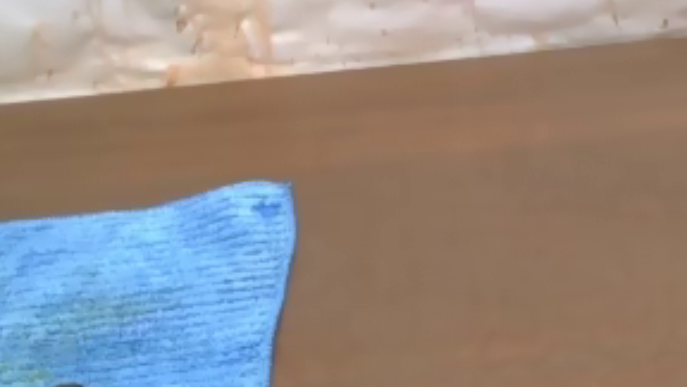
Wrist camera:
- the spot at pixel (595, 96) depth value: 53.1 centimeters
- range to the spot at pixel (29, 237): 47.1 centimeters
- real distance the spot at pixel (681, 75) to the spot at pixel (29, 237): 44.9 centimeters
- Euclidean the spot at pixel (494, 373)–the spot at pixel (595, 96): 27.0 centimeters
